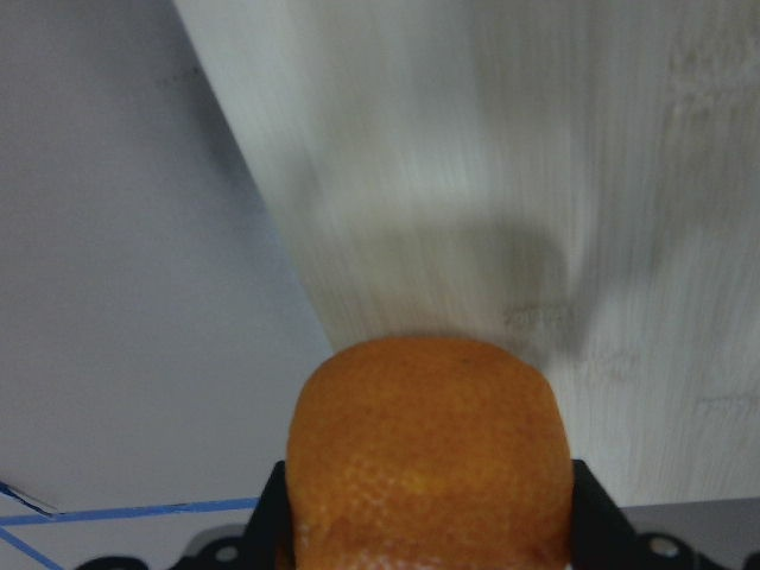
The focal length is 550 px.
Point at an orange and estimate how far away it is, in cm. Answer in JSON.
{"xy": [429, 462], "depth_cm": 11.5}
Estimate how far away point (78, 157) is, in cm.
14.1
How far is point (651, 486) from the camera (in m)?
0.210
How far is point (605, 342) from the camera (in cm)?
16.1
